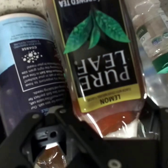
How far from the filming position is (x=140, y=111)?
141mm

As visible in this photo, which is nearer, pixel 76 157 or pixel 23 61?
pixel 76 157

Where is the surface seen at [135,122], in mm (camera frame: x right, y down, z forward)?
(42, 31, 142)

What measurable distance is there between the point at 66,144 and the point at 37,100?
0.077m

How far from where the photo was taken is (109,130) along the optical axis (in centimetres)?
13.6

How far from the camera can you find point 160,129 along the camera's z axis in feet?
0.322

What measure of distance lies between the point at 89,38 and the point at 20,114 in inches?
4.01

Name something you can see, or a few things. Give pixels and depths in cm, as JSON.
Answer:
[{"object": "tea bottle", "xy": [100, 56], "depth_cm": 12.9}, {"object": "green-capped jar", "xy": [165, 44], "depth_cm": 21.3}, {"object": "blue salt canister", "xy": [25, 70], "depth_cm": 17.6}]

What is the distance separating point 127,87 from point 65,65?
5.0 centimetres

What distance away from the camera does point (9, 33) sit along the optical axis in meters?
0.180

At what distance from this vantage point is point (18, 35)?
183mm

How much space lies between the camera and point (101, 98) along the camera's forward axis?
130 mm

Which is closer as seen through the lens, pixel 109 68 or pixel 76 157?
pixel 76 157

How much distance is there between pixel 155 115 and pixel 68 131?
6.9 centimetres

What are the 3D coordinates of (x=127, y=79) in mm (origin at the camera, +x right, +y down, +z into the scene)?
(33, -4, 133)

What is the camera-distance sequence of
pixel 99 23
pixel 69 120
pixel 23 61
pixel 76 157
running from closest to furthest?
pixel 76 157 → pixel 69 120 → pixel 99 23 → pixel 23 61

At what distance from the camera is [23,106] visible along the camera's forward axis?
6.65 inches

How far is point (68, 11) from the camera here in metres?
0.124
